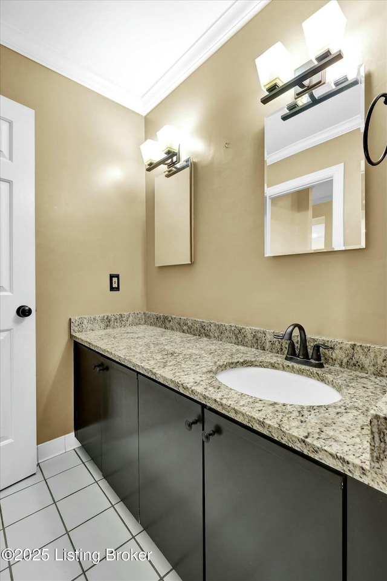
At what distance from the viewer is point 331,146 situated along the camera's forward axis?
1.07 metres

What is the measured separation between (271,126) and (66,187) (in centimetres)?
128

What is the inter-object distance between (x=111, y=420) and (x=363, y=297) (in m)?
1.27

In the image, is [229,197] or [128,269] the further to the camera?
[128,269]

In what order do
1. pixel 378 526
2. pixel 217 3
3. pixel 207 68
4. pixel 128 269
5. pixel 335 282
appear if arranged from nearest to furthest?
1. pixel 378 526
2. pixel 335 282
3. pixel 217 3
4. pixel 207 68
5. pixel 128 269

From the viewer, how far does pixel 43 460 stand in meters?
1.67

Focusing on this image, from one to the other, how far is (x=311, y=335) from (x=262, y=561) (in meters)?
0.75

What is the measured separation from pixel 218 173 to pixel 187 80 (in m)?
0.74

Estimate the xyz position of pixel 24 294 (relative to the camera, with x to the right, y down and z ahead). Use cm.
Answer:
(-95, 2, 152)

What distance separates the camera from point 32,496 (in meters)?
1.40

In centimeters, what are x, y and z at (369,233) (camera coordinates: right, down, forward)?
(64, -21, 99)

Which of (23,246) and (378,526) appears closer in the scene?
(378,526)

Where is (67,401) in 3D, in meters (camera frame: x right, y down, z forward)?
(-0.83, 0.73, 1.79)

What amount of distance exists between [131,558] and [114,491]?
1.15ft

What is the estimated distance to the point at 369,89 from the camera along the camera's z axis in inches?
38.8

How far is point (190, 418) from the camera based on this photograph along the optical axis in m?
0.88

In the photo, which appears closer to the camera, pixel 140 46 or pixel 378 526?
pixel 378 526

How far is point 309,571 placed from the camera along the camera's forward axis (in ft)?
1.89

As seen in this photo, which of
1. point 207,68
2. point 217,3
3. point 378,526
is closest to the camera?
point 378,526

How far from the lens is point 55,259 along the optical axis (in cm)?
172

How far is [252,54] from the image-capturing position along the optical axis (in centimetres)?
138

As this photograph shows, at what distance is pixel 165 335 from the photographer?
1.68 metres

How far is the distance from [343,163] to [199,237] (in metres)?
0.85
